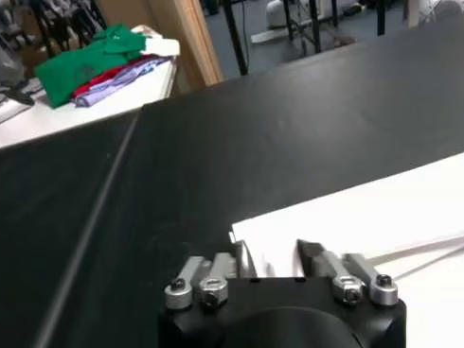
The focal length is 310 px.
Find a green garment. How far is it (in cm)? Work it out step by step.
Pixel: (65, 72)
Endpoints: (44, 88), (141, 35)
Size in the image = √((141 − 44)² + (88 − 35)²) = 111 px
Actual size ≈ 28.2 cm
Distance = focal length × actual size / size in the image = 310 × 28.2 / 111 = 78.8 cm
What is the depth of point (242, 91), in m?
0.56
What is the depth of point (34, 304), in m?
0.30
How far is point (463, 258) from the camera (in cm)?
25.1
